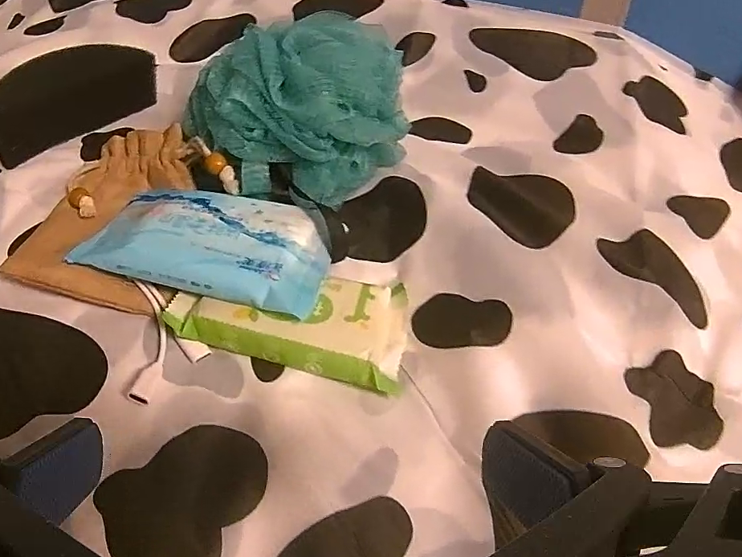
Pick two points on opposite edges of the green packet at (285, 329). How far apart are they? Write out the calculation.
Real size ≈ 11.8 cm
Endpoints: (160, 319), (407, 339)
Apparent size = √((407 − 160)² + (339 − 319)²) = 248 px
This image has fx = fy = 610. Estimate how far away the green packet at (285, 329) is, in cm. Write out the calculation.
Depth = focal length × real size / apparent size = 610 × 11.8 / 248 = 29.0 cm
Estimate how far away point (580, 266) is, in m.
0.310
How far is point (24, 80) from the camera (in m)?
0.381
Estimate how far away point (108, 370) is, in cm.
27.6
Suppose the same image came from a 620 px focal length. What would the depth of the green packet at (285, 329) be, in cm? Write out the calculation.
Depth = focal length × real size / apparent size = 620 × 11.8 / 248 = 29.5 cm
